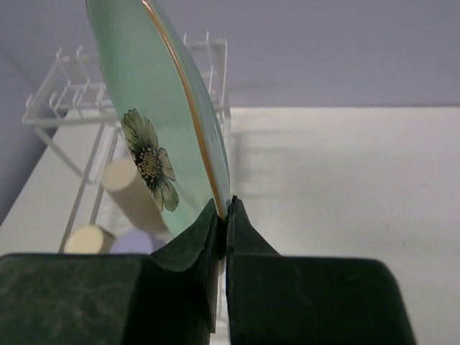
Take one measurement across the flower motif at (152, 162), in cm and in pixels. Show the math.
True span ≈ 8.6 cm
Opposite edges: (128, 111), (175, 208)
Span in pixels = √((175 - 128)² + (208 - 111)²) = 108 px
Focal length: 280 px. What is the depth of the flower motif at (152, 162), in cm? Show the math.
Depth = focal length · true span / span in pixels = 280 · 8.6 / 108 = 22.3 cm
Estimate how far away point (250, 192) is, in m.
0.584
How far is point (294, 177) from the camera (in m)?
0.589
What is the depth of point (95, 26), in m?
0.187
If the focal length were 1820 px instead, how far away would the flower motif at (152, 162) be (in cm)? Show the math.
Depth = focal length · true span / span in pixels = 1820 · 8.6 / 108 = 144.9 cm
